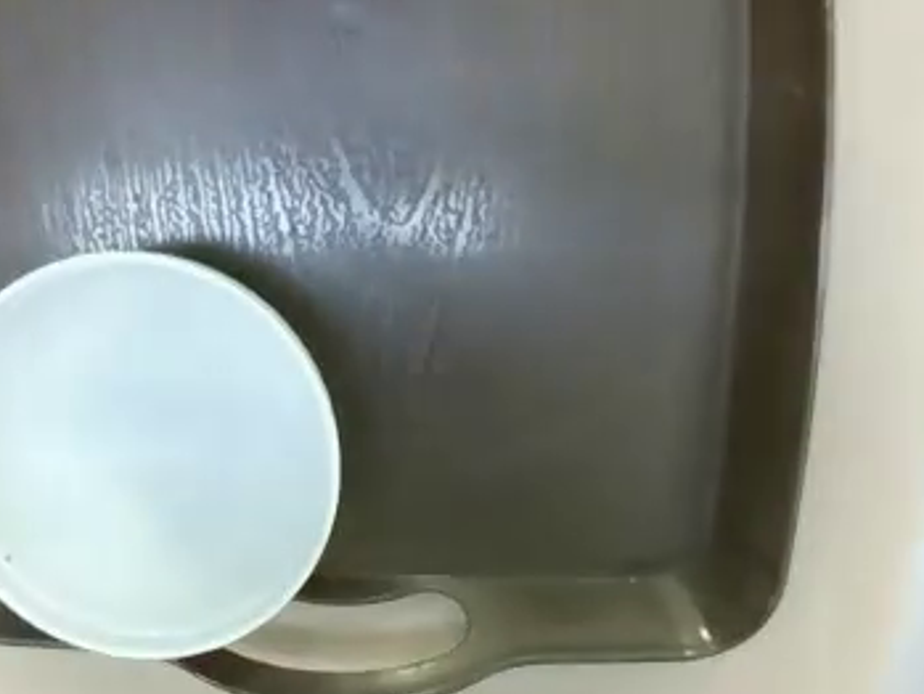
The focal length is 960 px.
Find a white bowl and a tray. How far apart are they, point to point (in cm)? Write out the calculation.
White bowl: pixel (138, 456), depth ≈ 27.4 cm
Tray: pixel (499, 128), depth ≈ 27.8 cm
Offset across the image ≈ 14.7 cm
Depth offset = 27.8 − 27.4 = 0.4 cm
Straight-line distance = √(offset across the image² + depth offset²) = √(14.7² + 0.4²) = 14.7 cm
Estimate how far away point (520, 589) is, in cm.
31.9
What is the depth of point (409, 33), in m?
0.269
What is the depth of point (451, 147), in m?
0.279
